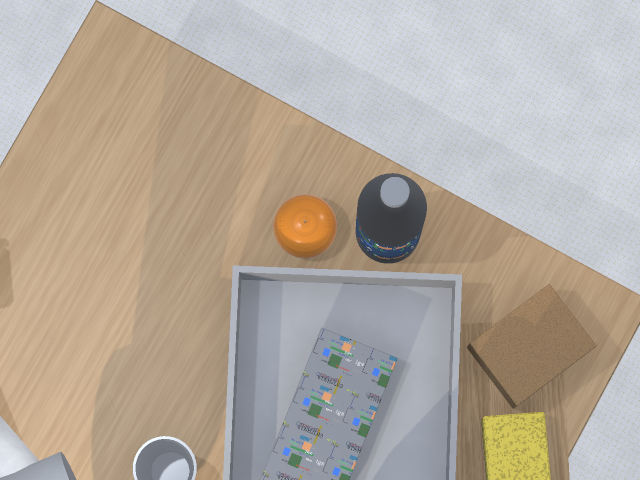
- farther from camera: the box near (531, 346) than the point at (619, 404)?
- no
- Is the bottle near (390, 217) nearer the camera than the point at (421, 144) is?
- yes
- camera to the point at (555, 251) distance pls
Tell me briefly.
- The point at (555, 251) is at a depth of 2.69 metres.
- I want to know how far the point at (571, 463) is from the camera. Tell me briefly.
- Along the camera's viewing axis, the point at (571, 463) is 3.34 metres out.
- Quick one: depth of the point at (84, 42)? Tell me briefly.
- The distance between the lens and the point at (84, 42) is 2.73 metres.
